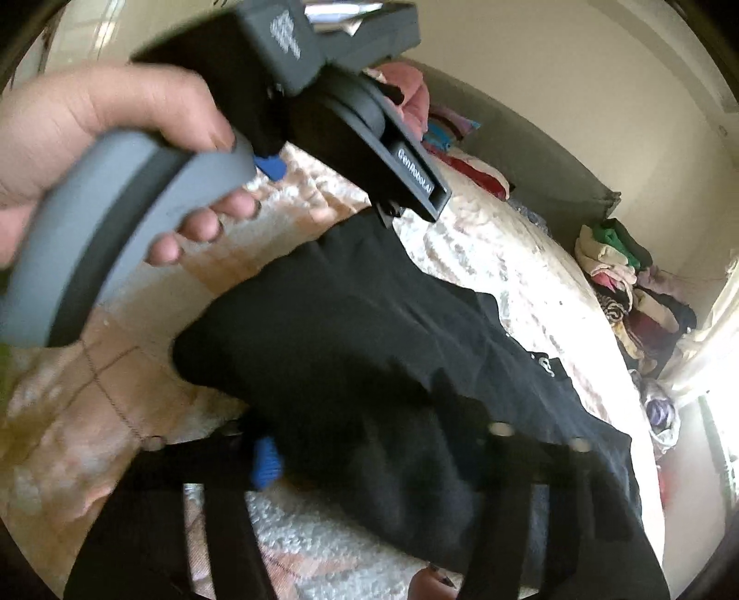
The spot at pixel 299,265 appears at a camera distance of 0.15 metres.
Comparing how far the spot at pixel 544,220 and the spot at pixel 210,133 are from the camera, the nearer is the spot at pixel 210,133.
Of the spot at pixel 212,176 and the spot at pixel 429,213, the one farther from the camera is the spot at pixel 429,213.
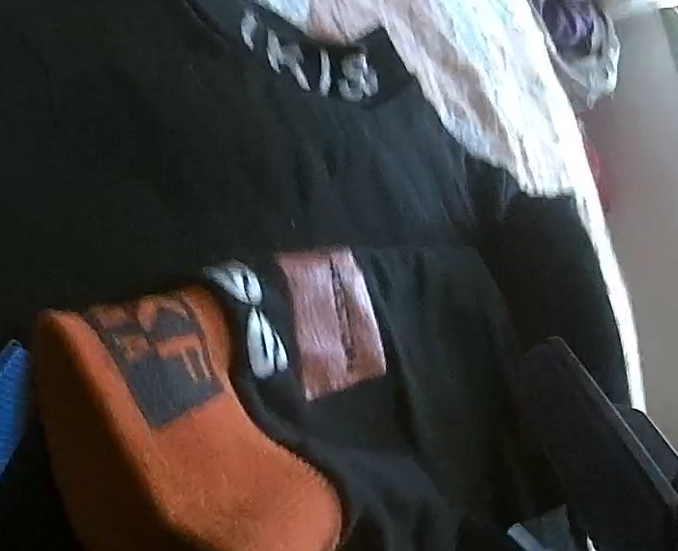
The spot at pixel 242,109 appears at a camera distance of 0.18 metres.
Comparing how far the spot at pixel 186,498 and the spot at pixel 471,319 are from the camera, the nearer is the spot at pixel 186,498.
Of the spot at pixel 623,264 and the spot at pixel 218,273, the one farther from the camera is the spot at pixel 623,264.
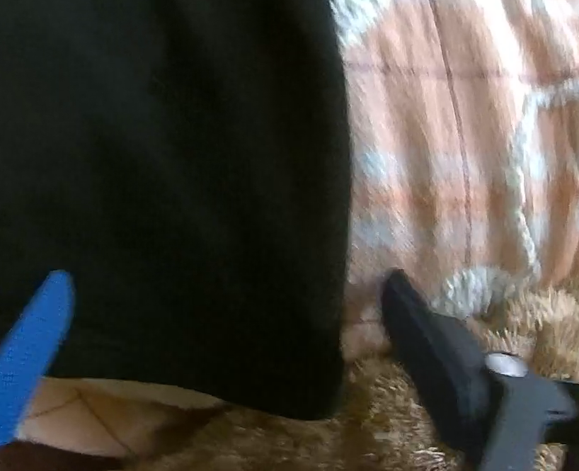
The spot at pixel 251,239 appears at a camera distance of 0.11 metres.
